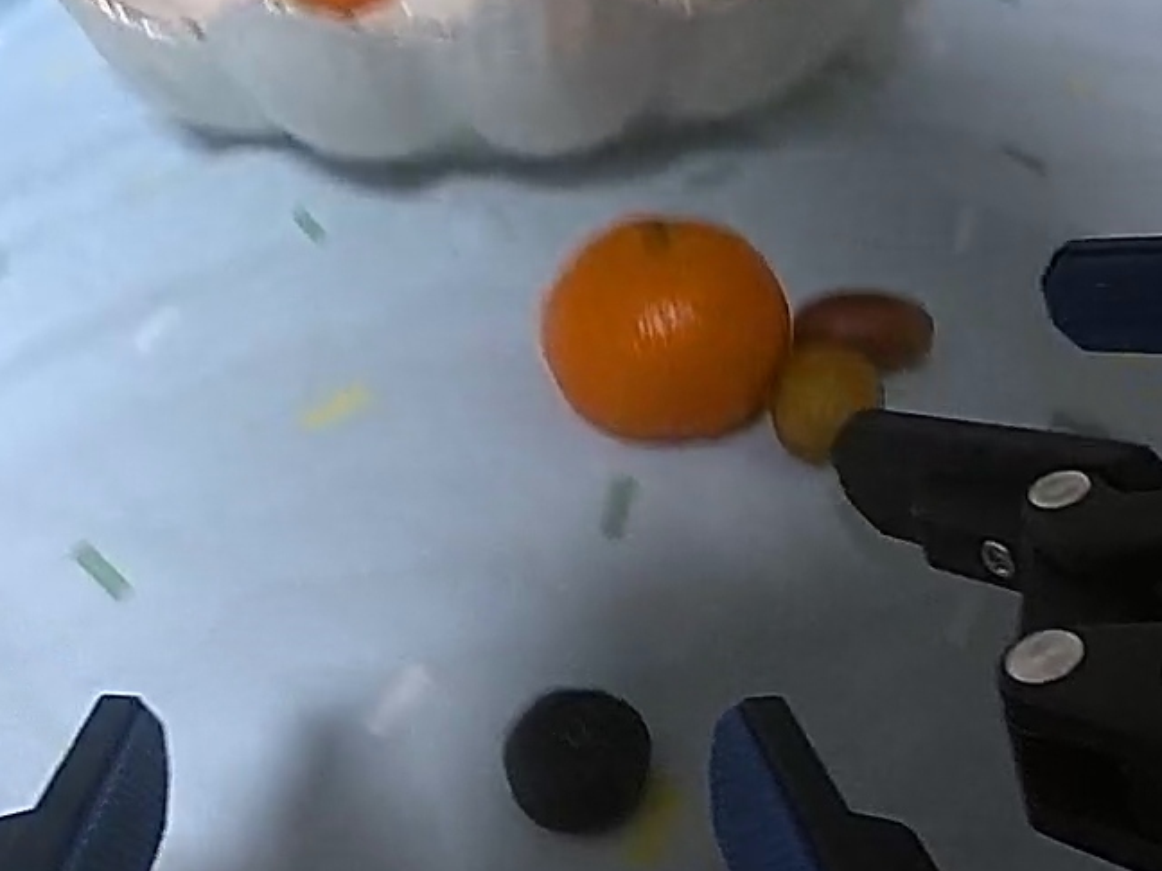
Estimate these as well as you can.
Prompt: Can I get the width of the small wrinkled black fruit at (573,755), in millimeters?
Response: Something like 22 millimeters.

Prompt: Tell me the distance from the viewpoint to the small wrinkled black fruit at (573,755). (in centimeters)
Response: Around 15.3 centimeters.

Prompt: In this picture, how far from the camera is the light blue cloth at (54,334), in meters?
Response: It's about 0.257 meters away.

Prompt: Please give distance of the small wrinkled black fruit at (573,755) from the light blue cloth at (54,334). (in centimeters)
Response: My estimate is 16.8 centimeters.

